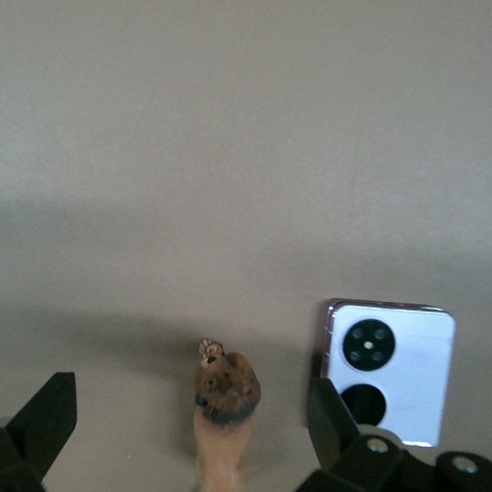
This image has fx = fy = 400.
the 3d offset from hand to the lion statue seen at [226, 405] in hand frame
[cm]
1.4 cm right / 0.9 cm down / 1.4 cm forward

